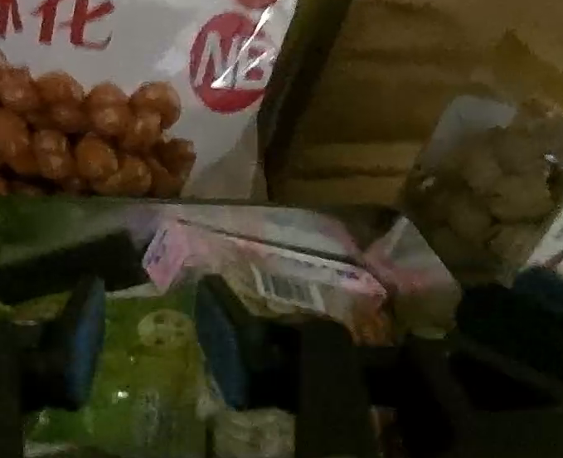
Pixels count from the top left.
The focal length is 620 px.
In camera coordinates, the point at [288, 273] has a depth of 25 cm.
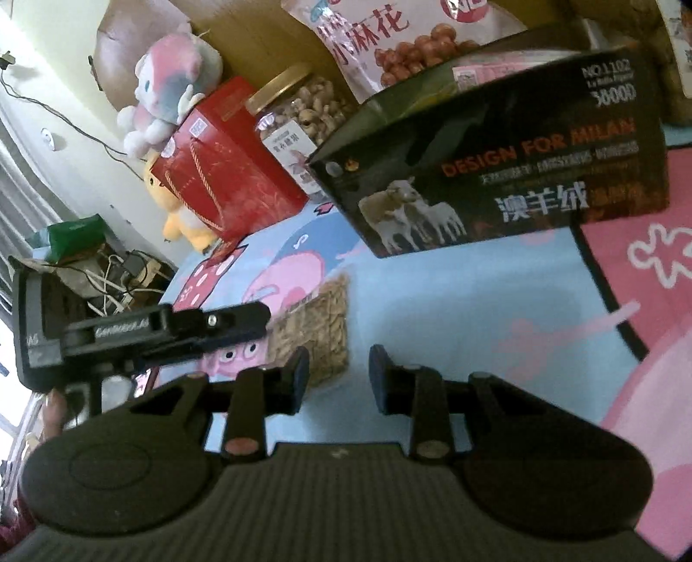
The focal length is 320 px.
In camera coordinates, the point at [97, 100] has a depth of 55 cm.
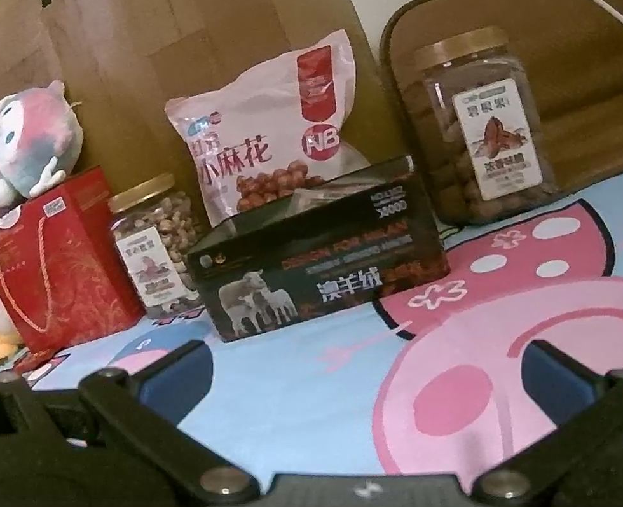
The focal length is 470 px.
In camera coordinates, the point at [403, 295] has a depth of 35 cm.
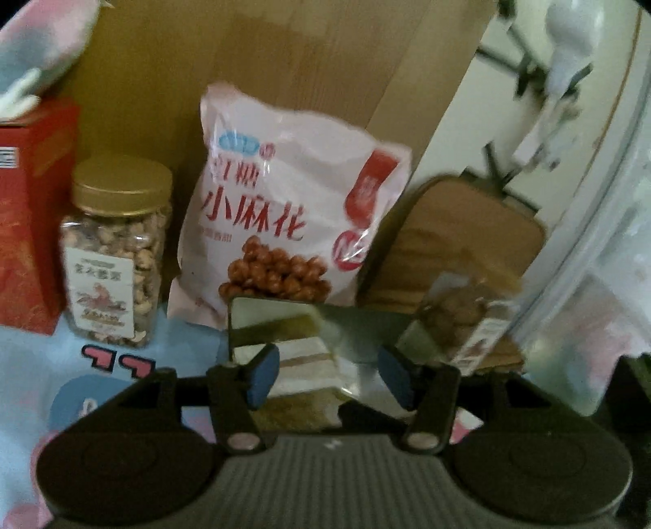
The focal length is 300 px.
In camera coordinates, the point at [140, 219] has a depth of 19 cm.
